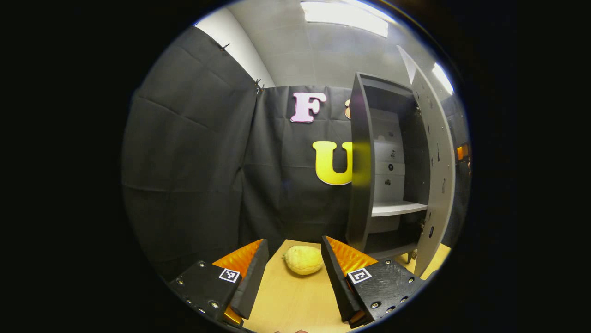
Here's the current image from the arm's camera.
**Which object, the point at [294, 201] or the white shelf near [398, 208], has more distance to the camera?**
the point at [294, 201]

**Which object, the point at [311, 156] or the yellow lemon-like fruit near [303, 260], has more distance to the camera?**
the point at [311, 156]

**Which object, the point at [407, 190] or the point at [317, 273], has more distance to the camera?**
the point at [407, 190]

